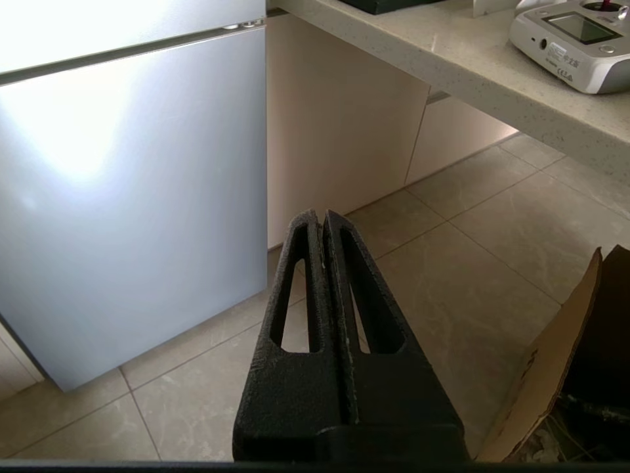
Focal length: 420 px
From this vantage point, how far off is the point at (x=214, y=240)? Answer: Roughly 100.7 centimetres.
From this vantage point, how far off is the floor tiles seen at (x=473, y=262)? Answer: Roughly 143.2 centimetres.
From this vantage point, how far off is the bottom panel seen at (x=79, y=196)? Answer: Roughly 73.3 centimetres.
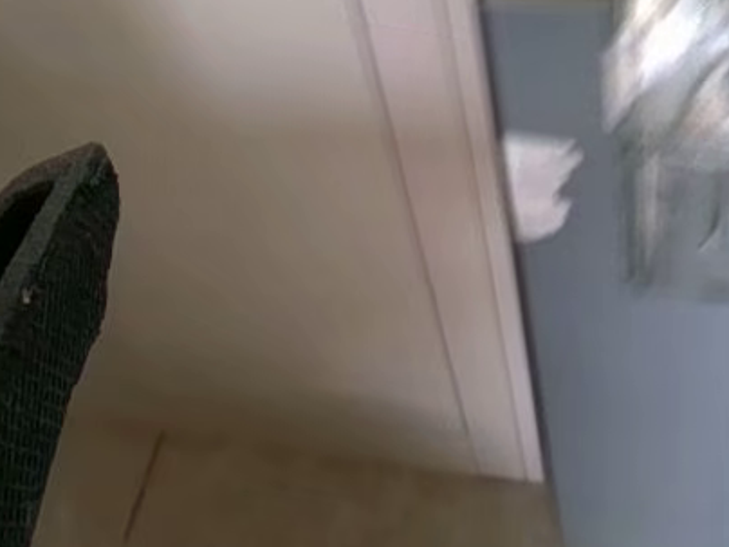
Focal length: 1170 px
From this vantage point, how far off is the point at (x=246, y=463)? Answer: Roughly 127.2 centimetres.
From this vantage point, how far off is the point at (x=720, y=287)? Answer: Roughly 70.5 centimetres.
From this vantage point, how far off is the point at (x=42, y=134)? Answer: Roughly 85.4 centimetres.
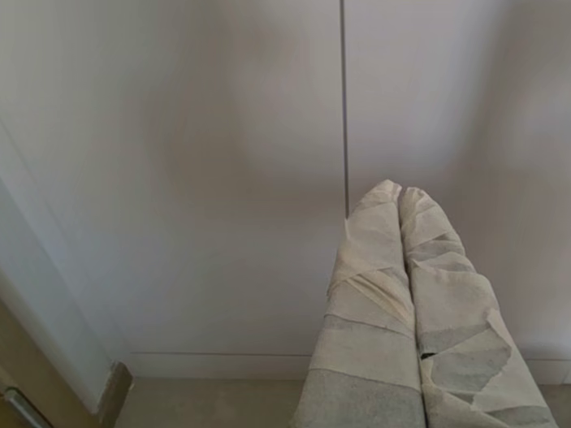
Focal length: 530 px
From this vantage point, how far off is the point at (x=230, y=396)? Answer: Roughly 112.8 centimetres.
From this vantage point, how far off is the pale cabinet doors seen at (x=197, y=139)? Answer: Roughly 72.2 centimetres.
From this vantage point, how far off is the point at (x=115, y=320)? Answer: Roughly 101.4 centimetres.
